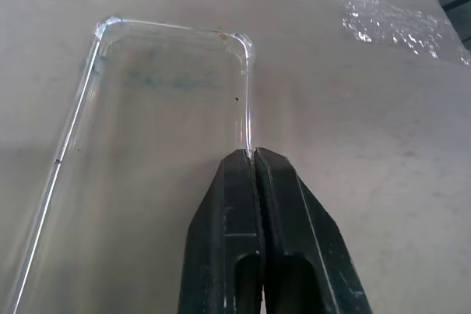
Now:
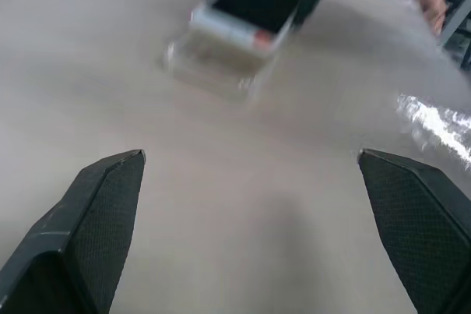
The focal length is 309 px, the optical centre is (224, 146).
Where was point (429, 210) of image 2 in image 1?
on the gripper
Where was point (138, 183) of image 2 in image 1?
on the gripper
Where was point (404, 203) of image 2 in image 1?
on the gripper
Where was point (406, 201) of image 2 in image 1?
on the gripper
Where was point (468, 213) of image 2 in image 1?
on the gripper
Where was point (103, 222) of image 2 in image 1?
on the gripper
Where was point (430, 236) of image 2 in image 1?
on the gripper
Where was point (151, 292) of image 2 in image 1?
out of view
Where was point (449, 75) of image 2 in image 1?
out of view
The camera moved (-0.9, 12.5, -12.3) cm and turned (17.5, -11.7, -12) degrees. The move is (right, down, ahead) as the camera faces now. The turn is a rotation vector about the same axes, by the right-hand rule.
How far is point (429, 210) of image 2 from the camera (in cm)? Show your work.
Same point in image 1: it moves with the camera, so can't triangulate
Estimated depth ≈ 6.6 cm
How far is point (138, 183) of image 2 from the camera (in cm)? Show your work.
Same point in image 1: it moves with the camera, so can't triangulate
Estimated depth ≈ 9.3 cm
